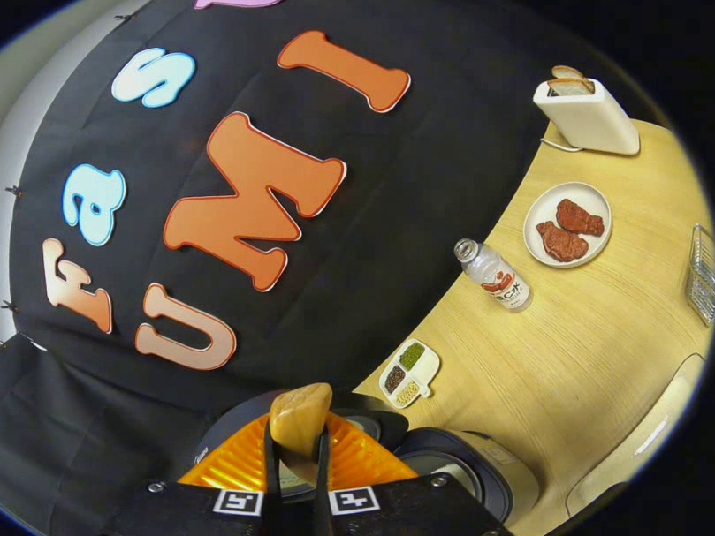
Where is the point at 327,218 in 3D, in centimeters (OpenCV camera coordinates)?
(-6.2, -12.2, 59.6)

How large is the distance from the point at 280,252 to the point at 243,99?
0.403 meters

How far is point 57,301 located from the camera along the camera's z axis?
496 millimetres

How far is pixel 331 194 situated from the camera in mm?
577

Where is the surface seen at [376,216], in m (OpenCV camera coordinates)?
(0.046, -0.129, 0.617)

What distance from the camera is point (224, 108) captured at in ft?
1.499

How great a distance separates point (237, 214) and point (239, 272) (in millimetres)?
155

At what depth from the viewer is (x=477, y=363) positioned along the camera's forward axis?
1.556 feet

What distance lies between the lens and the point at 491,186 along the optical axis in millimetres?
642

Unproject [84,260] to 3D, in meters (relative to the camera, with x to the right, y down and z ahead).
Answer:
(-0.729, -0.044, 0.491)

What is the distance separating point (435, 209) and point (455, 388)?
44.0cm

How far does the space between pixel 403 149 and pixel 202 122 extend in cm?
44.0

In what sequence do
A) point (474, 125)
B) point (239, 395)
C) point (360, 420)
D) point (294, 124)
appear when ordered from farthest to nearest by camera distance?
point (239, 395)
point (474, 125)
point (294, 124)
point (360, 420)

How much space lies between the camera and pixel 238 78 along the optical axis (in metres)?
0.435

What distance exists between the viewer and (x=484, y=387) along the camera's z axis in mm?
422

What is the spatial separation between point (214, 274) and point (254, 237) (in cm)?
14.3

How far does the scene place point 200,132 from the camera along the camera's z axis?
18.32 inches

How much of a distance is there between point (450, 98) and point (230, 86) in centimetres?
50.4

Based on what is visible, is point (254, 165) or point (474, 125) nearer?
point (254, 165)

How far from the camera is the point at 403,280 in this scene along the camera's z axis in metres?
0.689

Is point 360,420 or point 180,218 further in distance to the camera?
point 180,218

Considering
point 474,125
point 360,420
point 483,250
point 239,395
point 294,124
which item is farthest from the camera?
point 239,395

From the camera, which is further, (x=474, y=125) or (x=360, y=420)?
(x=474, y=125)
